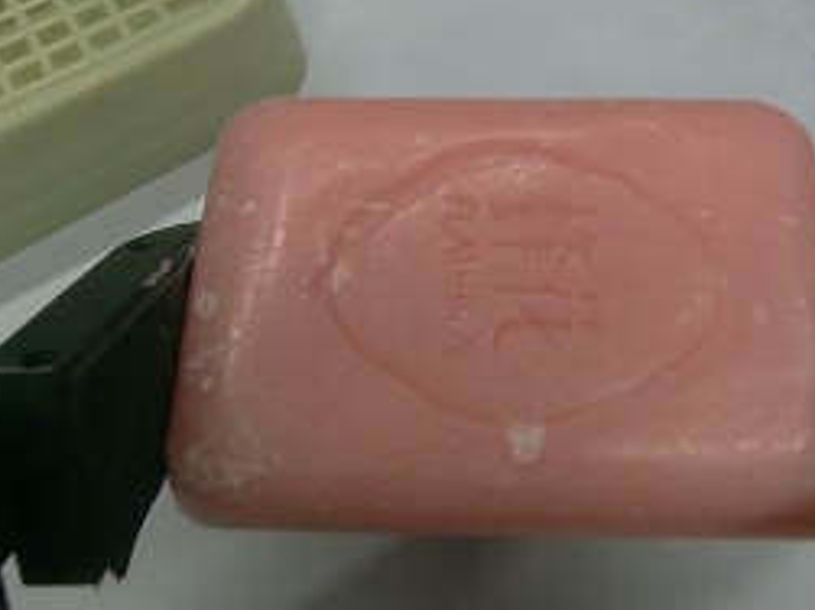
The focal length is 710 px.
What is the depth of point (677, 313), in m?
0.071
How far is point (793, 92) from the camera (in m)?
0.178
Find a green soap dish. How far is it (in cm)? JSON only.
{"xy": [14, 34], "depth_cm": 16.6}
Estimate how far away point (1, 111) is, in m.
0.137
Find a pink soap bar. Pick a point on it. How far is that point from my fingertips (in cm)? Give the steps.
Where the fingertips would meet: pixel (489, 267), depth ≈ 11.4 cm
Pink soap bar: pixel (521, 332), depth ≈ 7.0 cm
Forward = object depth - fingertip depth = 7.0 - 11.4 = -4.4 cm
Right of the fingertips ≈ 0.0 cm
Down from the fingertips ≈ 0.4 cm
Straight-line distance = √(forward² + right² + down²) = √((-4.4)² + 0.0² + 0.4²) = 4.4 cm
